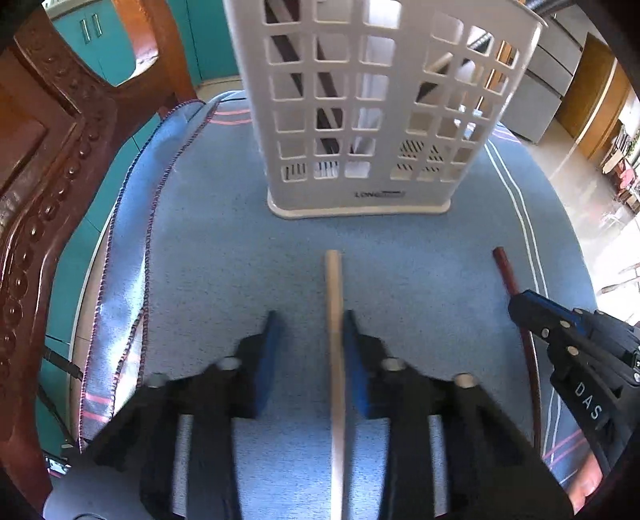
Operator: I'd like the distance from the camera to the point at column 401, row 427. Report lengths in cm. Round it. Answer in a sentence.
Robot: In camera coordinates, the point at column 401, row 427 has a depth of 5cm.
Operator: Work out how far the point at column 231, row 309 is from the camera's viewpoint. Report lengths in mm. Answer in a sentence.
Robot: Measured from the camera, the point at column 231, row 309 is 118mm away.
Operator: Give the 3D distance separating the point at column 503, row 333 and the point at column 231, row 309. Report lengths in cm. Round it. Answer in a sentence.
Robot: The distance from the point at column 503, row 333 to the point at column 231, row 309 is 16cm.
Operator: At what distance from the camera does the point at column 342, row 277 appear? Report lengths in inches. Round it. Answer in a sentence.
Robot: Along the camera's viewing axis, the point at column 342, row 277 is 5in out.
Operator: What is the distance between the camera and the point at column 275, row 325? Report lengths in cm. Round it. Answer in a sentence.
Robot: The depth of the point at column 275, row 325 is 11cm.
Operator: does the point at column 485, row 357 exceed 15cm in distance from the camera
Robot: No
